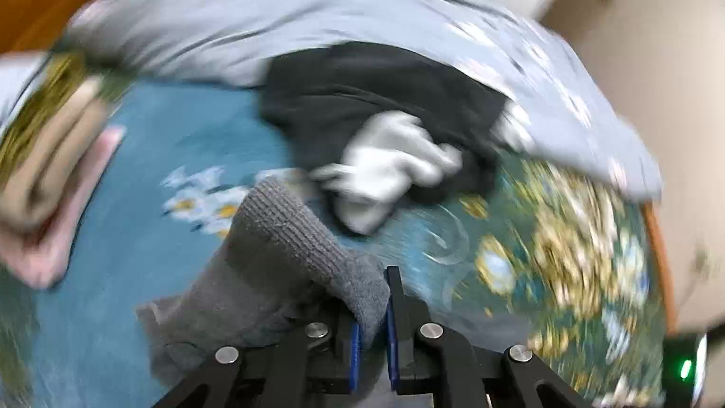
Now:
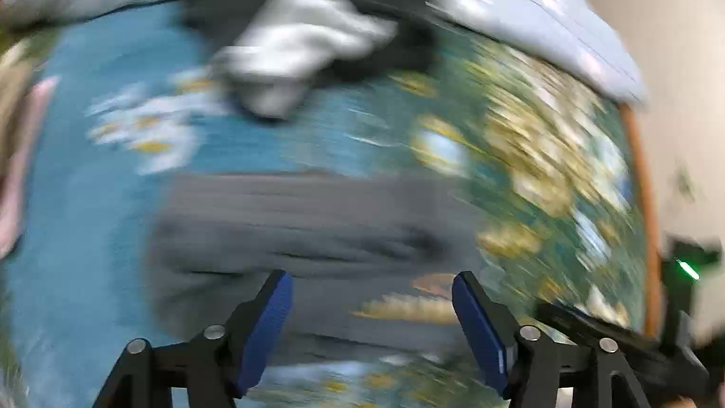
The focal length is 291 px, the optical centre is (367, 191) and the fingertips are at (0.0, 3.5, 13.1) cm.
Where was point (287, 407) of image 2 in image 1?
out of view
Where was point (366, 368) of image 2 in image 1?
out of view
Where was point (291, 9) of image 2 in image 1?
[385, 135]
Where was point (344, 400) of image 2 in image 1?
out of view
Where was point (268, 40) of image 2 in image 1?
[367, 163]
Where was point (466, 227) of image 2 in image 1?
[522, 336]
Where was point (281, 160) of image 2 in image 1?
[368, 272]
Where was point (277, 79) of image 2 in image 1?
[373, 202]
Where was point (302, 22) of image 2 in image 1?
[395, 149]
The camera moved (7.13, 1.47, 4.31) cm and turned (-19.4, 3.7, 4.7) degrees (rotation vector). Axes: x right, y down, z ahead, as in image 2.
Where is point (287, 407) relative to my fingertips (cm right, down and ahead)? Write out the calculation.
Same point in image 1: out of view, so can't triangulate
Depth by eye ≈ 23.6 cm
Right of the camera ≈ -8.5 cm
Down from the camera ≈ 22.7 cm
Offset = (right, down, depth) - fingertips = (-8.5, 22.7, 23.6) - (0.0, 3.5, 13.1) = (-8.5, 19.2, 10.5) cm
Between the fingers? no
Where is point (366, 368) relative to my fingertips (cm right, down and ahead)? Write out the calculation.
Same point in image 1: out of view, so can't triangulate
Depth by eye ≈ 26.9 cm
Right of the camera ≈ -0.1 cm
Down from the camera ≈ 18.9 cm
Offset = (right, down, depth) - fingertips = (-0.1, 18.9, 26.9) - (0.0, 3.5, 13.1) = (-0.1, 15.4, 13.8) cm
Between the fingers? no
